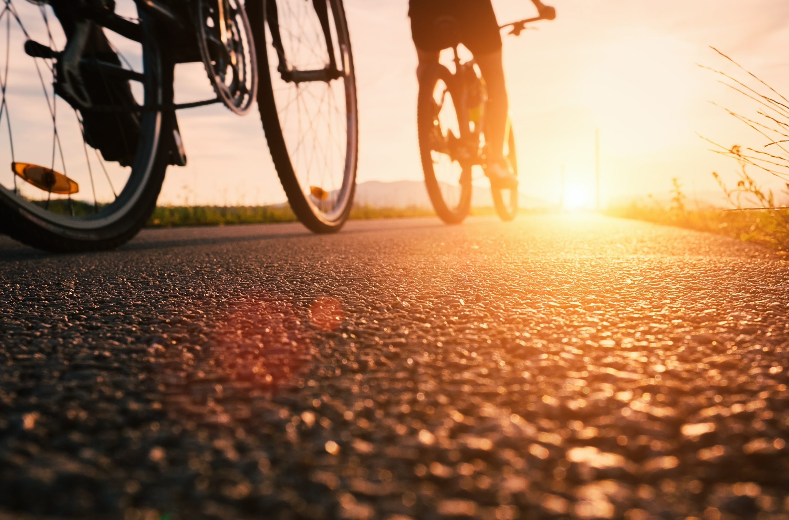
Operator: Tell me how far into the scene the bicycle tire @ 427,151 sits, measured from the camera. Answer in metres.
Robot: ~2.98 m
